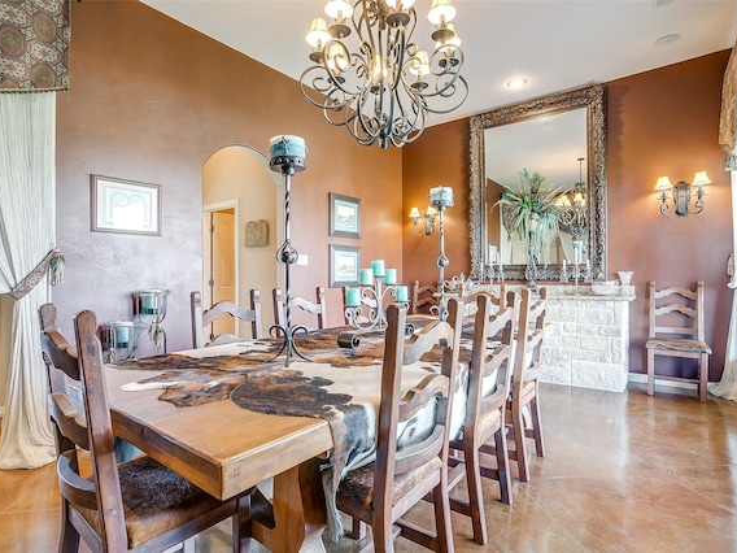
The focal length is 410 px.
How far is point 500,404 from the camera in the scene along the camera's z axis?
1.77 metres

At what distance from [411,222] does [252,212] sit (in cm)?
217

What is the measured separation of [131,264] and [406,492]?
103 inches

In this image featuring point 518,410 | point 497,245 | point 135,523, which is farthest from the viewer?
point 497,245

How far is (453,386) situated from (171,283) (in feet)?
8.76

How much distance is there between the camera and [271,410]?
3.28 ft

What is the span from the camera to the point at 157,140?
307 cm

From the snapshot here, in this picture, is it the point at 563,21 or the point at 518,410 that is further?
the point at 563,21

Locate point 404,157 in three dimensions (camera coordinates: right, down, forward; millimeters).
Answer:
(493, -1671, 5719)

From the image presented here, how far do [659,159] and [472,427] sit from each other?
12.8 ft

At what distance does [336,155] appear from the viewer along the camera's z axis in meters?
4.66

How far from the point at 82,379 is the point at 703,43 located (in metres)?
5.02

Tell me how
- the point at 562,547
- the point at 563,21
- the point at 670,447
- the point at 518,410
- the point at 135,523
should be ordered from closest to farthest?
1. the point at 135,523
2. the point at 562,547
3. the point at 518,410
4. the point at 670,447
5. the point at 563,21

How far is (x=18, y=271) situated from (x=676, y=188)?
5313mm

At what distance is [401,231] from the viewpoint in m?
5.74

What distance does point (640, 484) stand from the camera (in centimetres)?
214

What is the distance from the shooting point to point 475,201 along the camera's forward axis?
5051 millimetres

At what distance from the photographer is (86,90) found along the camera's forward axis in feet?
8.75

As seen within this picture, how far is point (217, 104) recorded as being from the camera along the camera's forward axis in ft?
11.4

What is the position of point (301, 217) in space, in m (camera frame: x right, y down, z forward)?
(-0.70, -0.62, 4.21)

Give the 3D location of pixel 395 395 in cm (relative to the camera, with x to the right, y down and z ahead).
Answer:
(7, 30, 103)

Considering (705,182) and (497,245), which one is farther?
(497,245)

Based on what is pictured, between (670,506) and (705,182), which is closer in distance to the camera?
(670,506)
